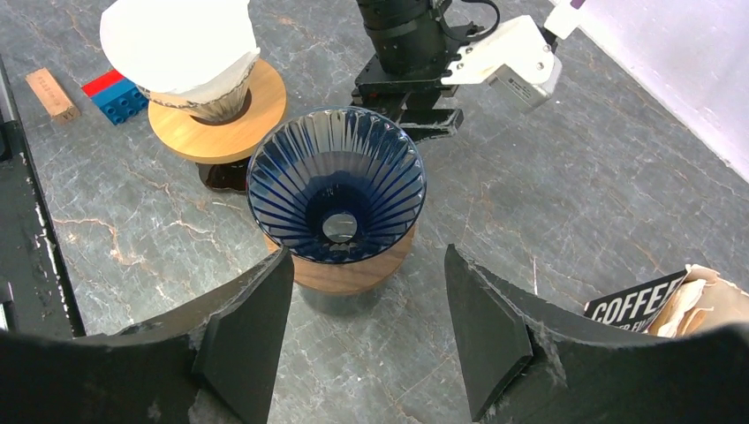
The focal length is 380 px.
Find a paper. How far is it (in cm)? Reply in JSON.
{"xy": [180, 48], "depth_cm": 26.1}
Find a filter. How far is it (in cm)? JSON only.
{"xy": [336, 177], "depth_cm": 25.4}
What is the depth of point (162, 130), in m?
0.323
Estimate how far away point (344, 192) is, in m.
0.262
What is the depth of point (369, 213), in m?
0.254
